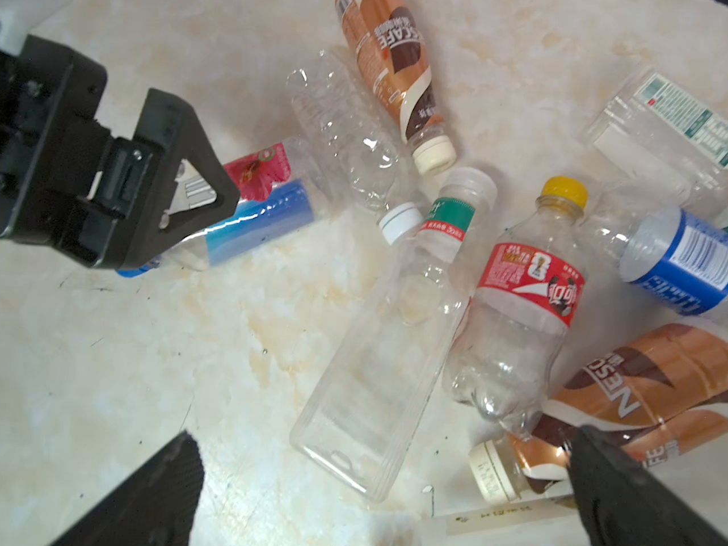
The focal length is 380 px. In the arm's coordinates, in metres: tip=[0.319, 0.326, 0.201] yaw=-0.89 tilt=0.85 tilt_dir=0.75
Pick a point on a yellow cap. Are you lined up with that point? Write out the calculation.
Yellow cap: at (564, 188)
Where the gripper would land if it went straight down: (400, 413)
Gap right in the image ≈ 0.117 m
Gap up in the image ≈ 0.135 m
Image right, in the arm's axes = (cos(yaw), sin(yaw)) = (cos(-0.89), sin(-0.89)) = (0.629, -0.777)
Image up, in the arm's axes = (-sin(yaw), cos(yaw)) = (0.777, 0.629)
Move = gap right × image right + gap up × image up = 0.117 × (0.629, -0.777) + 0.135 × (0.777, 0.629) = (0.178, -0.006) m
Target = tip + move = (0.319, 0.326) + (0.178, -0.006) = (0.497, 0.320) m
Length of the move = √(0.178² + (-0.006)²) = 0.178 m
Lined up (within 0.02 m)? 0.178 ≥ 0.02, so no
